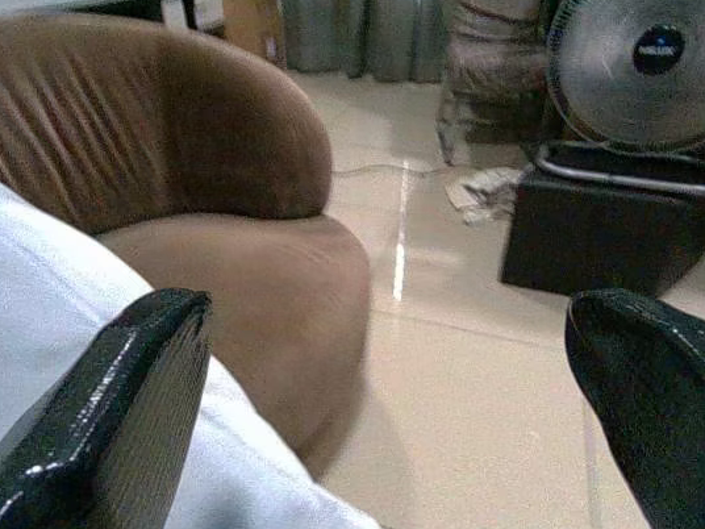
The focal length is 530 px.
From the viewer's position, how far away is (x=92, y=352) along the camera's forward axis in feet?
0.237

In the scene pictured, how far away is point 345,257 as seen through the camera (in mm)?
893

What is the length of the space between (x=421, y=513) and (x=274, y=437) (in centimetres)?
80.7

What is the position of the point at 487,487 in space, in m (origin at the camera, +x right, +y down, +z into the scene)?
(0.233, 0.387, 0.933)

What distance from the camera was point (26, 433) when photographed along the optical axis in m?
0.061

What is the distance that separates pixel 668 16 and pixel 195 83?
94.2 centimetres

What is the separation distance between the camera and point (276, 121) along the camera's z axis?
0.925 metres

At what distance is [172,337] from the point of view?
81 millimetres

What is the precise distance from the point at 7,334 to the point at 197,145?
870 millimetres

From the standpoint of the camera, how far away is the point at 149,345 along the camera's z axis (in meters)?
0.075

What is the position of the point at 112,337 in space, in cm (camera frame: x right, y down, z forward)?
(-3.4, 1.0, 7.5)

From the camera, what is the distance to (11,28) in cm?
87.8

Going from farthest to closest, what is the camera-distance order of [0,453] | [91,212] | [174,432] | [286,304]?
[91,212], [286,304], [174,432], [0,453]

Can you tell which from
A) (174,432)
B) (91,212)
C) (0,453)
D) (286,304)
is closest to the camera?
(0,453)

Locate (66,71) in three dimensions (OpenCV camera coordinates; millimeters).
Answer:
(-481, -324, 893)

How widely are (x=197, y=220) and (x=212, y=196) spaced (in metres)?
0.053

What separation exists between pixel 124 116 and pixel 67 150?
4.38 inches

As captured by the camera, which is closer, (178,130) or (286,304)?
(286,304)

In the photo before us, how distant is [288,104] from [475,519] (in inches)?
30.23

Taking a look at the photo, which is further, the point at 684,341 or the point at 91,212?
the point at 91,212

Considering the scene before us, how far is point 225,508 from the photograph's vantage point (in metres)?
0.160

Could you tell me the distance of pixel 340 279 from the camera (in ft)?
2.769

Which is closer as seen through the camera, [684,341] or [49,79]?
[684,341]
